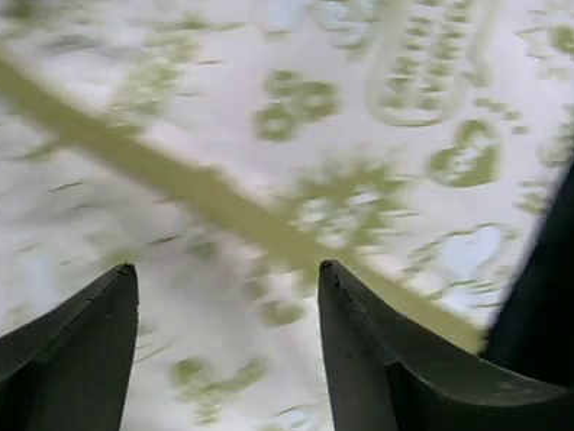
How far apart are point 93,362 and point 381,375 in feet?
0.18

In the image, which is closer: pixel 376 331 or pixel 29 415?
pixel 29 415

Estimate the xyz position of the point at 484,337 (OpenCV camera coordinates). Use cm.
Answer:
(8.7, 5.4, 26.0)

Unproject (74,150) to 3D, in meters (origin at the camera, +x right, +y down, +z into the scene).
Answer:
(-0.080, -0.025, 0.210)

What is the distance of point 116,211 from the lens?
21.3cm

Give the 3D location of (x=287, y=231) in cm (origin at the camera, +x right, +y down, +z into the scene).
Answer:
(0.0, 0.6, 23.6)

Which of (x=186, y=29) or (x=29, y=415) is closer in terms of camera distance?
(x=29, y=415)

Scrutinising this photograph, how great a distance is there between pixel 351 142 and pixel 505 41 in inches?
2.81

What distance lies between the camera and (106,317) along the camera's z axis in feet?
0.36

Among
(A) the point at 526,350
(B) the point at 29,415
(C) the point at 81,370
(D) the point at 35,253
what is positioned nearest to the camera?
(B) the point at 29,415

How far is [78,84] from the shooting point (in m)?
0.22

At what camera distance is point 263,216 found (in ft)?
0.77

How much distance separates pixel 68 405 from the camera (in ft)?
0.29

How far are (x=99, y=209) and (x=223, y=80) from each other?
0.235 feet

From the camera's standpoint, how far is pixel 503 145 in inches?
9.23

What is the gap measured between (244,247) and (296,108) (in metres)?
0.06

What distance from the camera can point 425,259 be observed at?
241 millimetres

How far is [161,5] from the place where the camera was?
8.88 inches

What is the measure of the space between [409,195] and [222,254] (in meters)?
0.08

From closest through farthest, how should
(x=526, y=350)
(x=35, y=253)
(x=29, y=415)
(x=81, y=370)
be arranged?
(x=29, y=415) < (x=81, y=370) < (x=35, y=253) < (x=526, y=350)

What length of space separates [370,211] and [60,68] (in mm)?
138

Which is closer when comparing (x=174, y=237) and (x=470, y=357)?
(x=470, y=357)

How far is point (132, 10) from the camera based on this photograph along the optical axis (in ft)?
0.74
